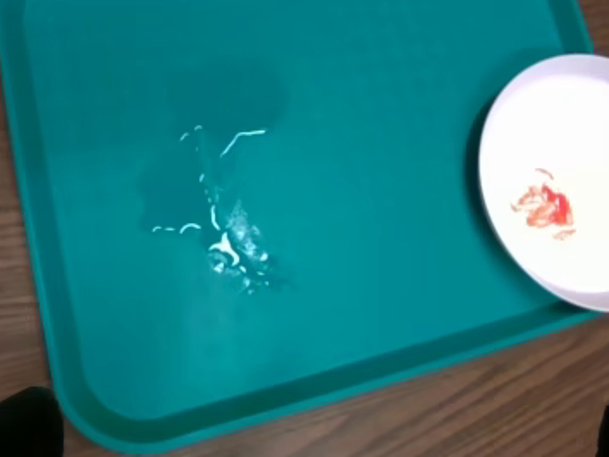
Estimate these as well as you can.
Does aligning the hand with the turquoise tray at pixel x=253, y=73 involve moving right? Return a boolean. false
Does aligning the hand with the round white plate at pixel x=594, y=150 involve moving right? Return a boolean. true
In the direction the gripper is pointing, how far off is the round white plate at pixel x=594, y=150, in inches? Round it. 13 inches from the fingertips.
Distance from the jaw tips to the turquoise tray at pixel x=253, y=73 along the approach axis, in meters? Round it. Looks like 0.29 meters.
